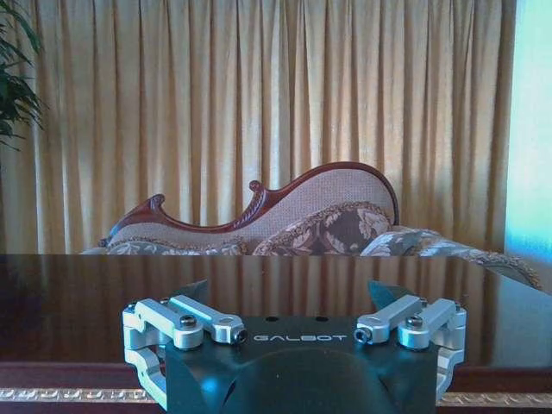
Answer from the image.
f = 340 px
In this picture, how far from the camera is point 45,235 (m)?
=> around 2.447 m
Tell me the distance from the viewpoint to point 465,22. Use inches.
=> around 93.8 in
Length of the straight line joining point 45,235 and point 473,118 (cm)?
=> around 325.0 cm
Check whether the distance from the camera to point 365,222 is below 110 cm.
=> no
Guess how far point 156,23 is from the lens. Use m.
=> around 2.365 m
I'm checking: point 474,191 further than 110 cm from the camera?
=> yes
